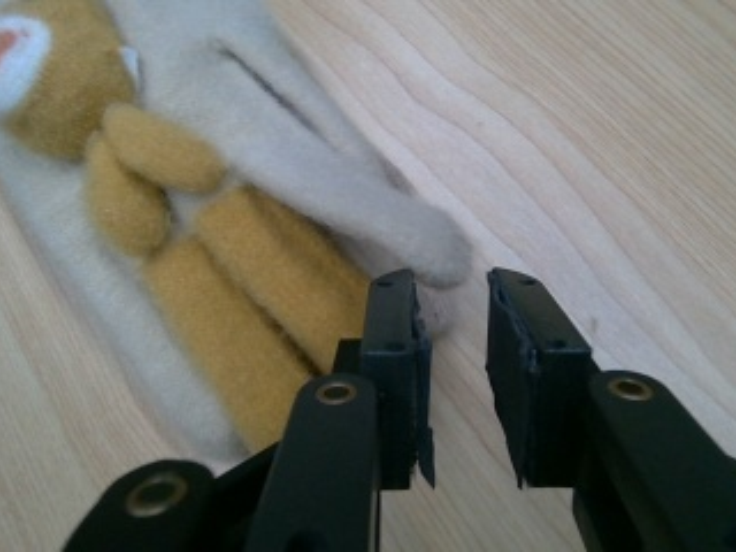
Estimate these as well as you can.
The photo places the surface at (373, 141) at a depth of 16.8 centimetres.
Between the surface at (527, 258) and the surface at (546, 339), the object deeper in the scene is the surface at (527, 258).
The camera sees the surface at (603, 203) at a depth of 15.6 centimetres.
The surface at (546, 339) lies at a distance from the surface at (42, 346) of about 14.6 centimetres.
